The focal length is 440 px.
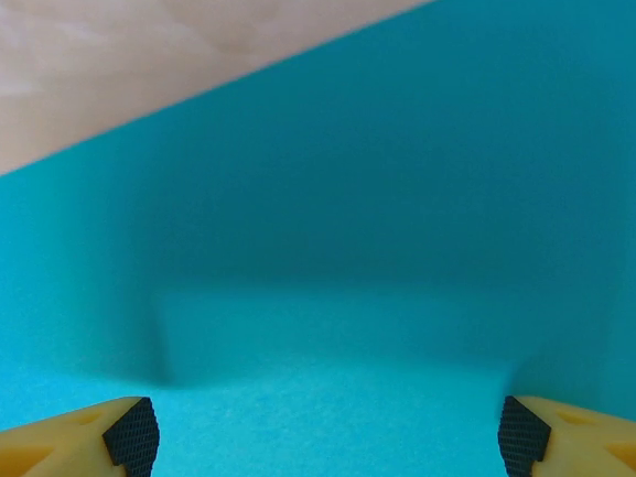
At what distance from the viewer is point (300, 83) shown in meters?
0.082

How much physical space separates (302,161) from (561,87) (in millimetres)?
49

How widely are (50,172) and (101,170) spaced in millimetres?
12

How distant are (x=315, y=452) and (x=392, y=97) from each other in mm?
82

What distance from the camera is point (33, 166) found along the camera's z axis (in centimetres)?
9.2

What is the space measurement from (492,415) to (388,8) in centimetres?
8.7

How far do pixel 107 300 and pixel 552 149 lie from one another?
0.098 meters

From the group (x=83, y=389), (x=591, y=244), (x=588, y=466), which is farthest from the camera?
(x=83, y=389)

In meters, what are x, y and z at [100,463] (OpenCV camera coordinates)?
(-0.037, 0.039, 0.073)

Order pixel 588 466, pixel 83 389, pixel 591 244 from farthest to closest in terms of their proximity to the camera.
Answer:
pixel 83 389
pixel 591 244
pixel 588 466

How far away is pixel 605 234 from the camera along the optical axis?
8.3 cm

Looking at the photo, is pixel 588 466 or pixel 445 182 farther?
pixel 445 182

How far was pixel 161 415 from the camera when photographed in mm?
105

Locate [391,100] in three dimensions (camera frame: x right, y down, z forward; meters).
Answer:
(0.014, -0.026, 0.081)

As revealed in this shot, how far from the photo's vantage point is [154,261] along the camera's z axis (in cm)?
9.5

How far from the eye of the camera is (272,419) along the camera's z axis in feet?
0.334

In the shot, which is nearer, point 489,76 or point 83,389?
point 489,76

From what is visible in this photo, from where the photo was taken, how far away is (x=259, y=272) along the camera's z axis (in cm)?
9.3

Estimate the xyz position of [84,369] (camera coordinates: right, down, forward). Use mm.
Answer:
(-56, 32, 104)

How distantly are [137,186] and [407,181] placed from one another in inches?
2.18

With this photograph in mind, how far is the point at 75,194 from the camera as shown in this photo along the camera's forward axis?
3.65 inches

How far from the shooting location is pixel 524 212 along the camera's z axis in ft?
0.275

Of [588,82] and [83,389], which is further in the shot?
[83,389]
